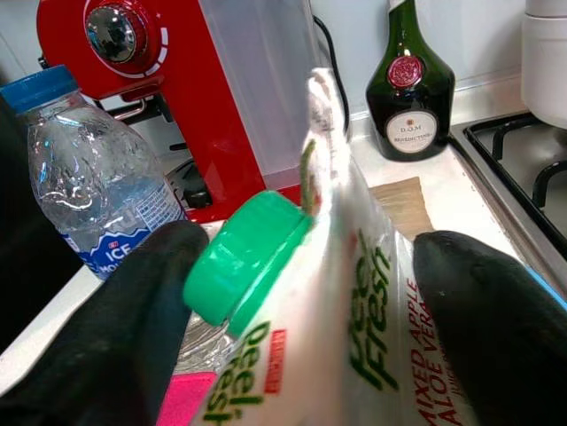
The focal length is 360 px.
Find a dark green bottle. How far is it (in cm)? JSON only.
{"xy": [410, 93], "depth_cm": 36.5}
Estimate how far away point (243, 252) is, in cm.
6.8
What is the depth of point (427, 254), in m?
0.092
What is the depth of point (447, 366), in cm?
8.0
